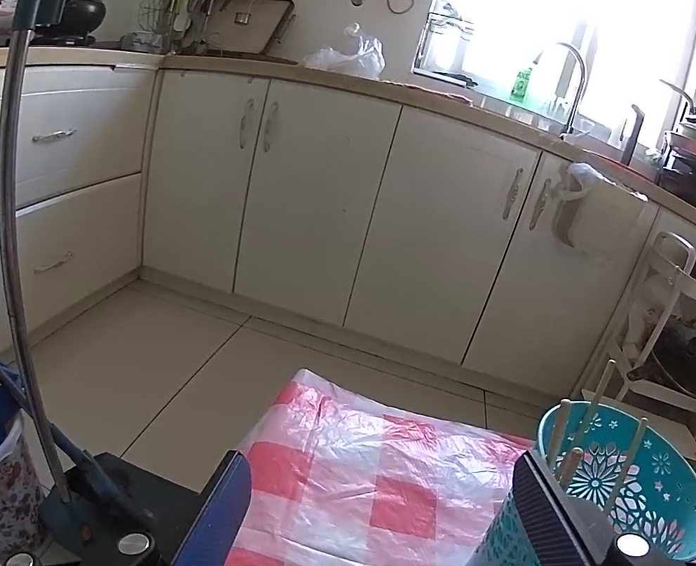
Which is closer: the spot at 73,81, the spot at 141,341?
spot at 73,81
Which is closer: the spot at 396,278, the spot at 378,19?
spot at 396,278
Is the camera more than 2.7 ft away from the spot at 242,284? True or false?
True
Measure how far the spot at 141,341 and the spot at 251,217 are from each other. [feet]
1.6
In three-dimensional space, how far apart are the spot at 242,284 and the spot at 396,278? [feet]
1.6
